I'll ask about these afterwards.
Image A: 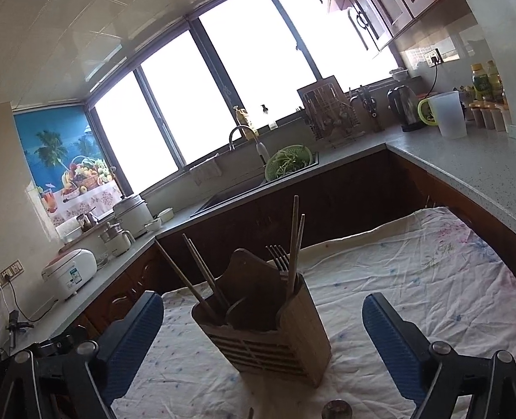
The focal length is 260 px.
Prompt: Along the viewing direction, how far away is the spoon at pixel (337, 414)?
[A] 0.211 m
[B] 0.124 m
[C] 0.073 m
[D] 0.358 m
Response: [A] 0.211 m

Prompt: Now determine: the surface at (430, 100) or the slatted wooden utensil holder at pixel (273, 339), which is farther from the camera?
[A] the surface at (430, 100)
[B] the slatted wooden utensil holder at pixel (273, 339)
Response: [A] the surface at (430, 100)

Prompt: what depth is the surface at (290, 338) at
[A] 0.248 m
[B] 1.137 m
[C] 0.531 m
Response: [A] 0.248 m

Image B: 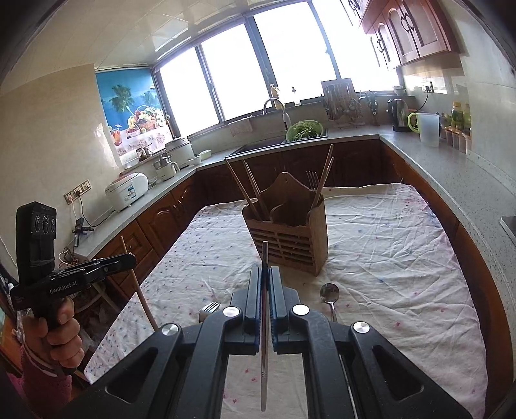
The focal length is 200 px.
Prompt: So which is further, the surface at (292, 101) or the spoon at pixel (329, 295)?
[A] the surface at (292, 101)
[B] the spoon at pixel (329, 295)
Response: [A] the surface at (292, 101)

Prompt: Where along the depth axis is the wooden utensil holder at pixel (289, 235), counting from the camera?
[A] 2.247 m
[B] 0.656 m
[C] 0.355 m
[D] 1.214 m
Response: [C] 0.355 m

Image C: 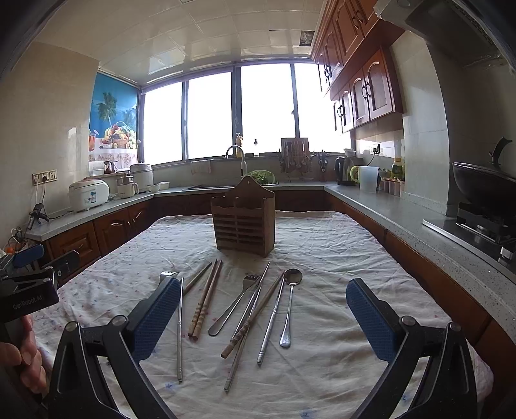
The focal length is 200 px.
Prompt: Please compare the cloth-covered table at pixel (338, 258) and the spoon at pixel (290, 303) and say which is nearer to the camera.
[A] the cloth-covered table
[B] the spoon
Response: [B] the spoon

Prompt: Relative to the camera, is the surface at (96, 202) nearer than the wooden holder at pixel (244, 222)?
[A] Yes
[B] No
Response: [B] No

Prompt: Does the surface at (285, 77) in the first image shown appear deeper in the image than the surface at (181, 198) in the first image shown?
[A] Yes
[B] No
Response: [B] No

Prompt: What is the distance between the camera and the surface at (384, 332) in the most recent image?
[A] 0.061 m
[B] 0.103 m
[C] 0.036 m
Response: [A] 0.061 m

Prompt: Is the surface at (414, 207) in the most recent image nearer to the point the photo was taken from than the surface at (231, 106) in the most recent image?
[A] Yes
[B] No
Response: [A] Yes

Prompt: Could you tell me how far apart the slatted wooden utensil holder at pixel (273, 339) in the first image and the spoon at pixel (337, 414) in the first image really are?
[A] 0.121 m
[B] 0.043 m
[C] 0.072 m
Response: [A] 0.121 m

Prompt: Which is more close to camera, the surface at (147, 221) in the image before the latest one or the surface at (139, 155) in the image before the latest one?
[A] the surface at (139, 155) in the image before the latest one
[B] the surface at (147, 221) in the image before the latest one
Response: [B] the surface at (147, 221) in the image before the latest one

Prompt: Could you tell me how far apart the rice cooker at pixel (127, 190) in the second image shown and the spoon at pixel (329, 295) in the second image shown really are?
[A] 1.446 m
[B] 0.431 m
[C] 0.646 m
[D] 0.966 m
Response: [A] 1.446 m

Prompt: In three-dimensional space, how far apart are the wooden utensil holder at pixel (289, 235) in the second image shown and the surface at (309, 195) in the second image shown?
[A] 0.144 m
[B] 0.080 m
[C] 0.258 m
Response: [B] 0.080 m

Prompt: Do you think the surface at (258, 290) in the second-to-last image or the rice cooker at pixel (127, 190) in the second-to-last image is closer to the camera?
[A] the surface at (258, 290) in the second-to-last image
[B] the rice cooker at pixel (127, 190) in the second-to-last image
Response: [A] the surface at (258, 290) in the second-to-last image

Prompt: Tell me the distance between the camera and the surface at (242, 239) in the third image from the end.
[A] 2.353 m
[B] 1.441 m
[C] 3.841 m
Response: [B] 1.441 m

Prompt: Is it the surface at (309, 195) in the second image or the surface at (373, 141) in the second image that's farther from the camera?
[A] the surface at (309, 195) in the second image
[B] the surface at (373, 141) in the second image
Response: [B] the surface at (373, 141) in the second image

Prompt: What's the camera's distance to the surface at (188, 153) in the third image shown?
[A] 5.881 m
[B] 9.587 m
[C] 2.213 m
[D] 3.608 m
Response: [C] 2.213 m

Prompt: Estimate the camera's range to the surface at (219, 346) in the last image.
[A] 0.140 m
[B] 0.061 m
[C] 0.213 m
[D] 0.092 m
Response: [C] 0.213 m

